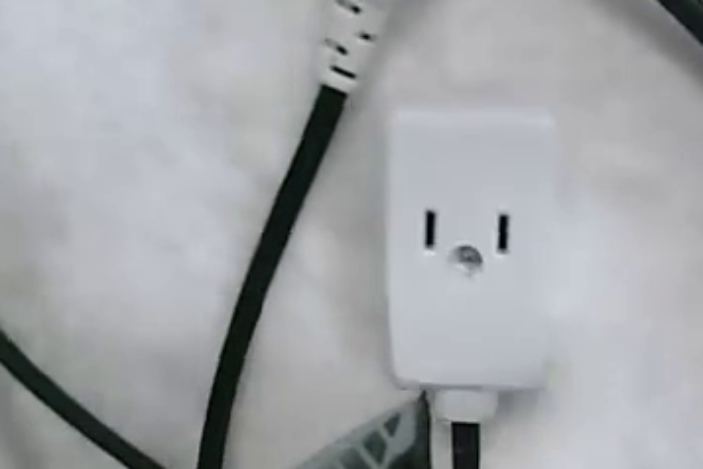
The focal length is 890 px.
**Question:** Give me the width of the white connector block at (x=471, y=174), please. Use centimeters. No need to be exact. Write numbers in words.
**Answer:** Three centimetres

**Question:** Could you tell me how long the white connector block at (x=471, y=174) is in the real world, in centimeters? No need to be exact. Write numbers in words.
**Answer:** Six centimetres

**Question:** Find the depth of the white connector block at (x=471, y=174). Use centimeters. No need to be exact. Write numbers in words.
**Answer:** Sixteen centimetres

